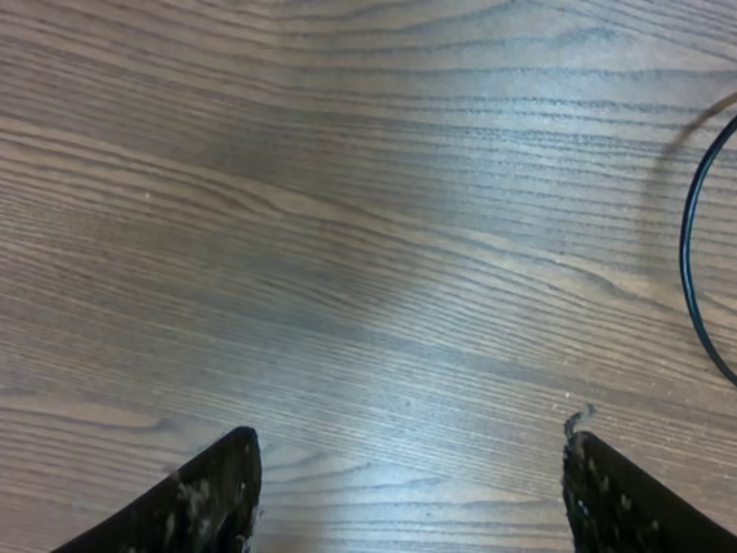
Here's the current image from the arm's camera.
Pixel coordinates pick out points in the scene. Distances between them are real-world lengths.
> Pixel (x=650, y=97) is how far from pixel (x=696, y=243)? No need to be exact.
9 centimetres
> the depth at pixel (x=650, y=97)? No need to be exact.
25 centimetres
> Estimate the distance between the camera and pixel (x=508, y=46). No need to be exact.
25 centimetres
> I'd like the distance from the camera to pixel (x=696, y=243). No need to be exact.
27 centimetres
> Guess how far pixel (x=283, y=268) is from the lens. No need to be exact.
29 centimetres
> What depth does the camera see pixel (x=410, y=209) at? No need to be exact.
28 centimetres
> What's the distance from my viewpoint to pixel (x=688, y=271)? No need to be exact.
27 centimetres
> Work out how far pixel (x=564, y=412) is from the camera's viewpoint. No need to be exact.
30 centimetres
